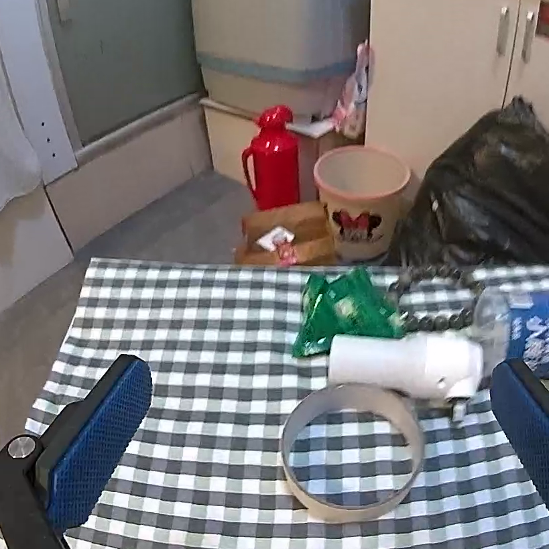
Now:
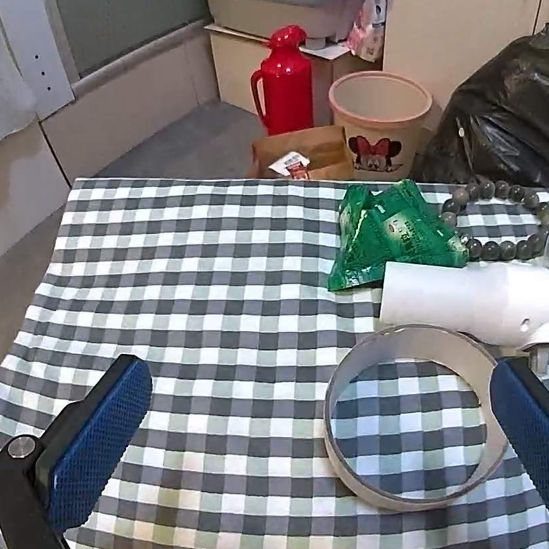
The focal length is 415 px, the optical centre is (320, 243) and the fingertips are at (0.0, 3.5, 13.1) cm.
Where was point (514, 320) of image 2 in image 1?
[432, 379]
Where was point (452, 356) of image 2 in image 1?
[385, 407]
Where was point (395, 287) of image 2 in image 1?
[339, 355]
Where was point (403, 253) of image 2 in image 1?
[350, 328]
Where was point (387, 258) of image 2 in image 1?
[337, 332]
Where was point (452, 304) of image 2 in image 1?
[382, 368]
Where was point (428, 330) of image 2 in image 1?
[364, 387]
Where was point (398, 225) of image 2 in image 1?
[346, 306]
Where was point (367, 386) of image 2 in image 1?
[318, 429]
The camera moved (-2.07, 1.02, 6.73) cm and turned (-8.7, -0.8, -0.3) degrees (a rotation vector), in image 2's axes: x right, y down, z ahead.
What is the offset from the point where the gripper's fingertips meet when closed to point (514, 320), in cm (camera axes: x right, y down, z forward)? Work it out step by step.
Same point in image 1: (432, 379)
Lens distortion: too large to triangulate
Depth ~ 18.0 cm
Right of the camera ~ 9.3 cm
Down from the camera ~ 3.7 cm
From the fingertips = (right, down, depth) - fingertips = (9.3, 3.7, 18.0) - (0.0, 3.5, 13.1) = (9.3, 0.2, 4.9) cm
Between the fingers? no
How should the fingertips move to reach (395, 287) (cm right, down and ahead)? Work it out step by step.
Same point in image 1: (339, 355)
Lens distortion: small
With the camera's turn undone = (339, 355) rotated by (8.7, 0.8, 0.3) degrees = (344, 290)
Shift in x = 344 - 395 = -51 px
Pixels from centre = 344 - 320 = 24 px
Depth = (focal length * move right - pixels from centre * move ahead) / shift = (415 * (-2.07) - 24 * 6.73) / (-51) = (-859.05 - 161.52) / (-51) = -1020.57 / (-51) = 20.0 cm
Right of the camera = (x - centre x) * depth / focal length = (395 - 320) * 20.0 / 415 = 3.6 cm
Down from the camera = (y - centre y) * depth / focal length = (287 - 243) * 20.0 / 415 = 2.1 cm
From the fingertips = (right, down, depth) - fingertips = (3.6, 2.1, 20.0) - (0.0, 3.5, 13.1) = (3.6, -1.4, 6.9) cm
Between the fingers? no
